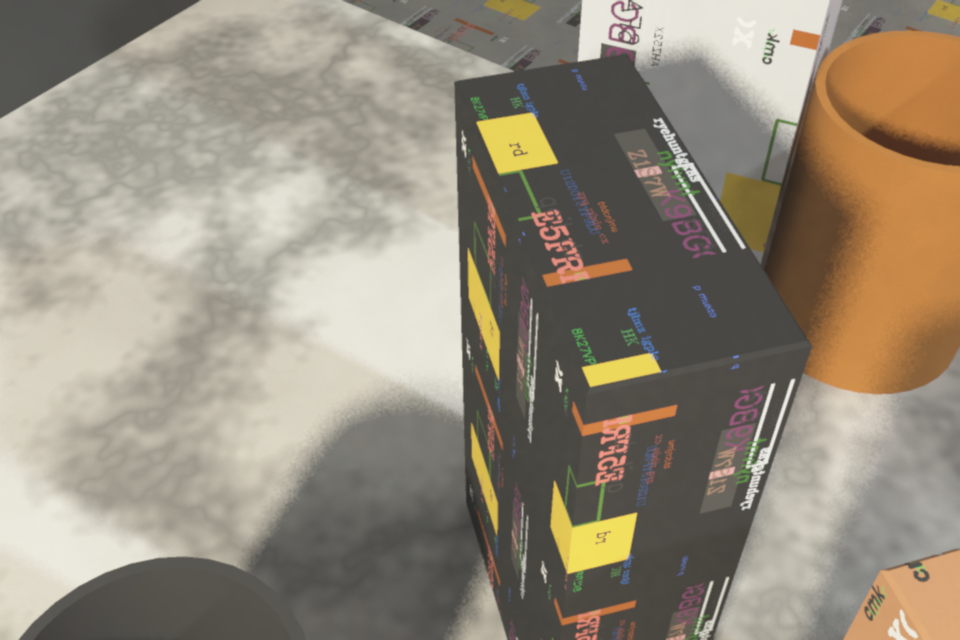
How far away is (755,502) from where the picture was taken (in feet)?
0.70

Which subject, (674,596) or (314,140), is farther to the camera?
(314,140)

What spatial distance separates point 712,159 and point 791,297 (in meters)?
0.06

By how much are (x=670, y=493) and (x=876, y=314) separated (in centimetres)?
18.4

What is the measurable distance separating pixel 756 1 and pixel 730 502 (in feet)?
0.54

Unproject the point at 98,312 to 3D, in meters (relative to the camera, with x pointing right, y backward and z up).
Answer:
(-0.148, -0.411, 0.003)

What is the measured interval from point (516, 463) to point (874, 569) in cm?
15.2

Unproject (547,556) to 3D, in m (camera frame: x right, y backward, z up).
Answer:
(0.015, -0.231, -0.051)

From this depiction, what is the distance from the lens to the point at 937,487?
35.5 centimetres

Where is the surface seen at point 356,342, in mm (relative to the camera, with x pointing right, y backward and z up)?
(-46, -400, -8)

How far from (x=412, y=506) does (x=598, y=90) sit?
173 mm

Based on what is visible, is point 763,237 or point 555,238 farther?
point 763,237

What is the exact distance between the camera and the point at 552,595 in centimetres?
23.4

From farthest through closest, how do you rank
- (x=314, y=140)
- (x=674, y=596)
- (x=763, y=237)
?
(x=314, y=140)
(x=763, y=237)
(x=674, y=596)

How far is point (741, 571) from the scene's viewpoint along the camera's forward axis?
33.4cm

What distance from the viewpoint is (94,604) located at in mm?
242

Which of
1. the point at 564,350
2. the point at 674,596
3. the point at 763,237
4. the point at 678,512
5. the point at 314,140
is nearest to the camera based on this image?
the point at 564,350

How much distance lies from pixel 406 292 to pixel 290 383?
6.1 cm

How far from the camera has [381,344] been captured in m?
0.40

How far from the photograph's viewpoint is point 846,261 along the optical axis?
1.134 ft

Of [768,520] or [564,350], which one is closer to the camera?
[564,350]

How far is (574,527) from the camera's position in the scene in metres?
0.20

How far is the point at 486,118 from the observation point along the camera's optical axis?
0.22m
